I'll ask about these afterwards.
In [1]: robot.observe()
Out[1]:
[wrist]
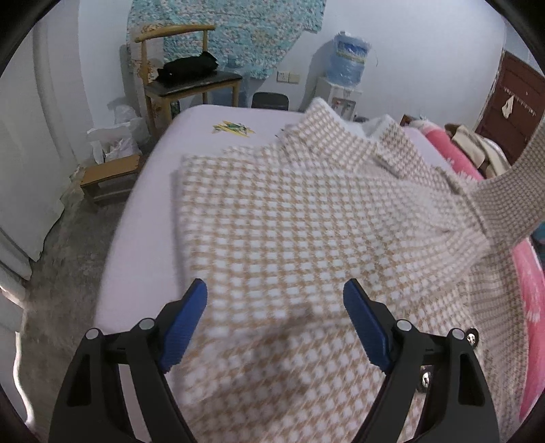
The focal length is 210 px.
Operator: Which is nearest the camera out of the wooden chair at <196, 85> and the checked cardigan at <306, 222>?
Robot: The checked cardigan
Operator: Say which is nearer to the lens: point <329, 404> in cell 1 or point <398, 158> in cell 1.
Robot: Point <329, 404> in cell 1
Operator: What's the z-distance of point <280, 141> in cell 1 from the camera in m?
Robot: 0.256 meters
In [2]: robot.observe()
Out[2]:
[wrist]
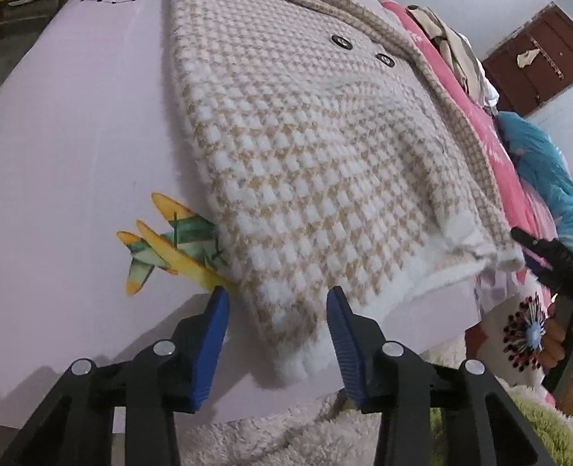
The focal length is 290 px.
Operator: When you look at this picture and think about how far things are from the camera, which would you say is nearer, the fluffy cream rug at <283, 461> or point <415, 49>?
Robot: The fluffy cream rug at <283, 461>
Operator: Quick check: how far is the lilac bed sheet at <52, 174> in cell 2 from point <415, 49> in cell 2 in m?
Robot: 0.517 meters
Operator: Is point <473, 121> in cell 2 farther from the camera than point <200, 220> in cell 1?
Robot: Yes
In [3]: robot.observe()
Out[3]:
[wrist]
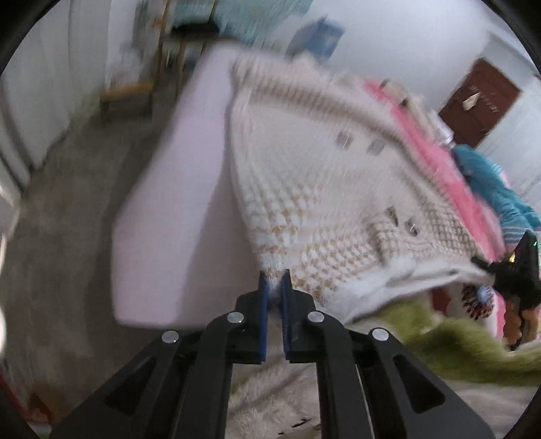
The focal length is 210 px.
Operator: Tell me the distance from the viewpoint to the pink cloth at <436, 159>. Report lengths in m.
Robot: 0.478 meters
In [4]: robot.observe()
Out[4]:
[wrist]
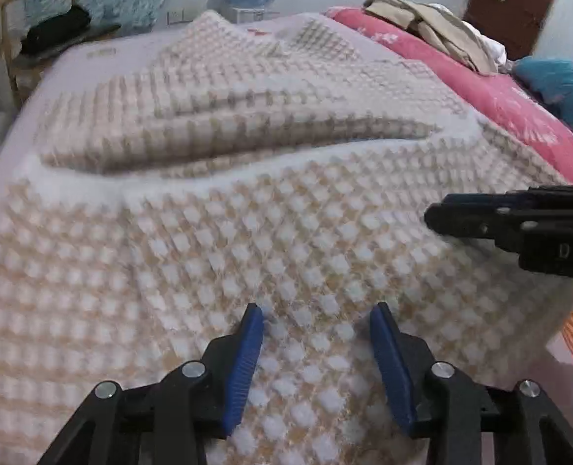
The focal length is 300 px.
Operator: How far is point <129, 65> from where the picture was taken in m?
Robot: 0.325 meters
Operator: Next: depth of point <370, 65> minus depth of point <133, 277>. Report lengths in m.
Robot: 0.185 meters
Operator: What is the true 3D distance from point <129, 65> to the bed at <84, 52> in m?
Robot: 0.170 meters
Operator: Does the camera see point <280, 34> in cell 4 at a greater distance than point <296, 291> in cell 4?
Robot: Yes
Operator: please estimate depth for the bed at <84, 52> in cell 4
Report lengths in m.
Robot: 0.369 meters
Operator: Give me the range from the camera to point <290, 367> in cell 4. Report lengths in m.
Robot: 0.105 meters
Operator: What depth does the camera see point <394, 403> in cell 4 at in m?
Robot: 0.074 meters
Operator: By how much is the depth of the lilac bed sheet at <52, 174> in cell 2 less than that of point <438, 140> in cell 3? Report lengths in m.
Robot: 0.504 meters
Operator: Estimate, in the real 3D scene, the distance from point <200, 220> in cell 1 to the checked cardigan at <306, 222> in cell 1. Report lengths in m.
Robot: 0.093 meters
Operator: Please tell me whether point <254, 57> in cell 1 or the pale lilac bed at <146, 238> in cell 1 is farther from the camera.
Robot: Point <254, 57> in cell 1
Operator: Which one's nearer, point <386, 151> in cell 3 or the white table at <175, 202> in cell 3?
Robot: The white table at <175, 202> in cell 3
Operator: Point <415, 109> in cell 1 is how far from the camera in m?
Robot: 1.317 meters
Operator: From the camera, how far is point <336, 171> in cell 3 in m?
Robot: 0.251 meters
